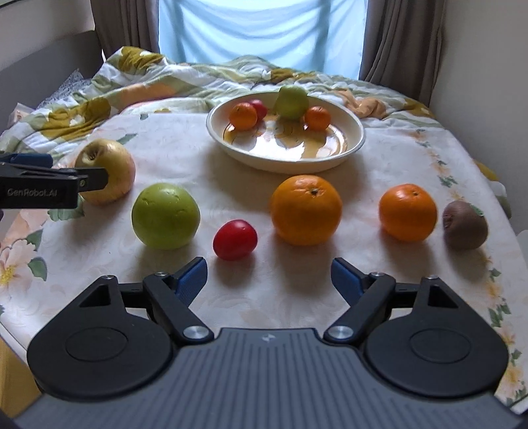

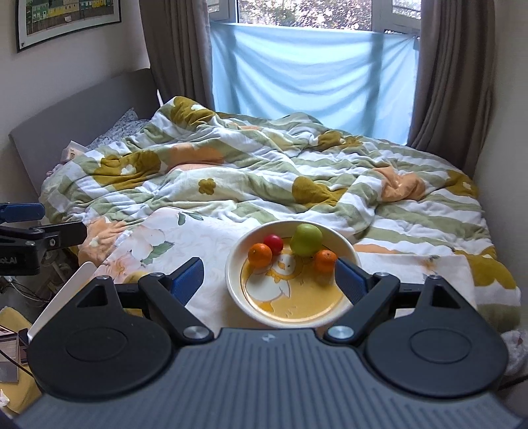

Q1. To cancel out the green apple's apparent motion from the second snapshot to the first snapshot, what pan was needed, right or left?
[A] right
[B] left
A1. [B] left

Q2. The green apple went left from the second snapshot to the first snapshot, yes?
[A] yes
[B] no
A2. [A] yes

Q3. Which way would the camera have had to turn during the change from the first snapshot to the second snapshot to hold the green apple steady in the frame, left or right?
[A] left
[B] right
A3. [B] right

